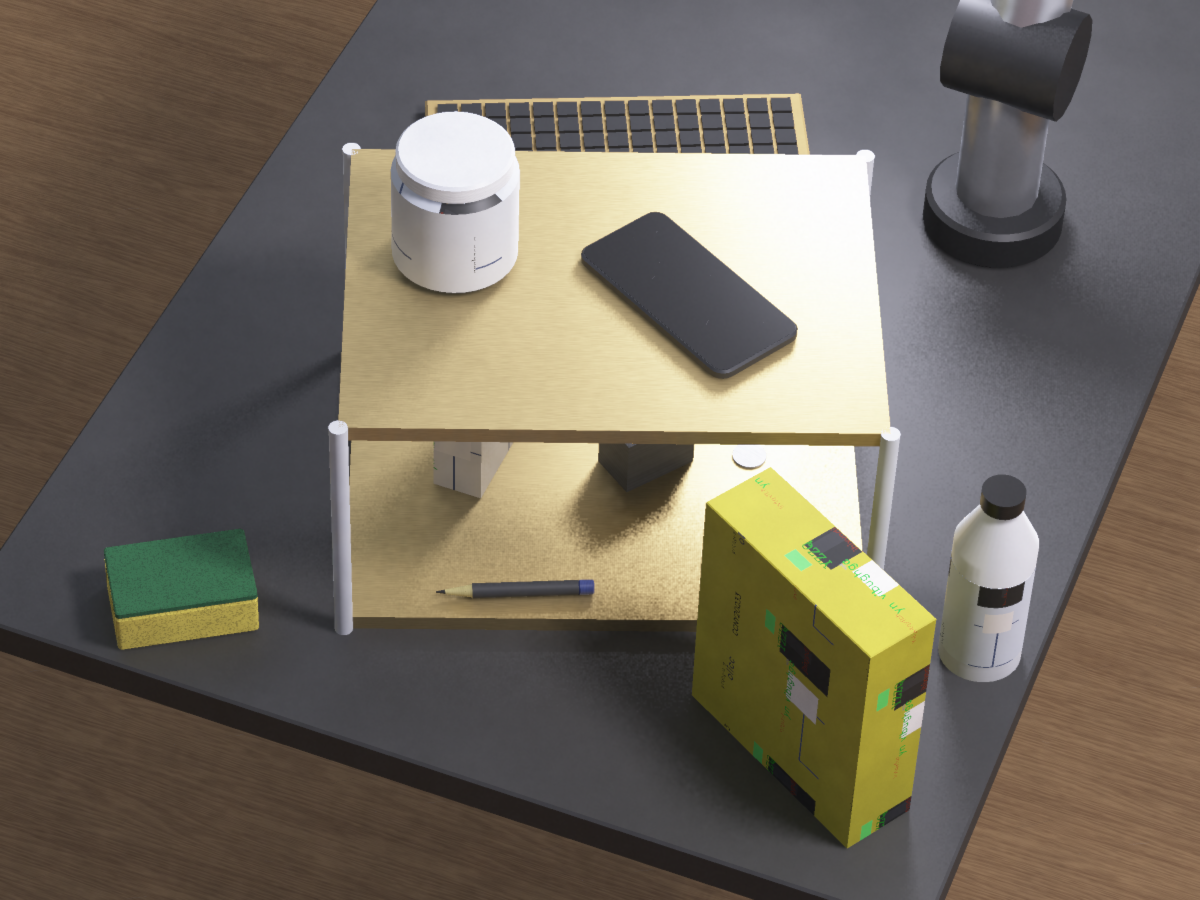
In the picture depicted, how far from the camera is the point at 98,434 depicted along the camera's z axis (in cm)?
280.4

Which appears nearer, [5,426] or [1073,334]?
[1073,334]

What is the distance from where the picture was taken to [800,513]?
2.502m

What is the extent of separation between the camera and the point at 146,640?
8.720 feet

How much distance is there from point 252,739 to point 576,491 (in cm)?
91.6

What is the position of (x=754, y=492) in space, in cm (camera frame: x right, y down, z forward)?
(10.1, 2.8, 251.3)

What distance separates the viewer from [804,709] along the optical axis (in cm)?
252.1

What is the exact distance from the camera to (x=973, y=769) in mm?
2610

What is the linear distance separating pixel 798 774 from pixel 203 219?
1.677 meters

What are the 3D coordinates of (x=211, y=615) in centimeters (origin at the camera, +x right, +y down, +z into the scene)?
(-26.9, 11.5, 265.4)

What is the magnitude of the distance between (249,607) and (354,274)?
0.795ft

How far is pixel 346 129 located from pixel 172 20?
1.313 meters

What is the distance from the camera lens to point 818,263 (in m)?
2.659

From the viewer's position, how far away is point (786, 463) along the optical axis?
2.787 metres

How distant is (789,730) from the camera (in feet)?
8.371

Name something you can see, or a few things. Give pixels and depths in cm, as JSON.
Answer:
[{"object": "bottle", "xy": [989, 584], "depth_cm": 259.2}, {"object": "pen", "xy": [523, 589], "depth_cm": 268.2}]

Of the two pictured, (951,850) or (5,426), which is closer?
(951,850)
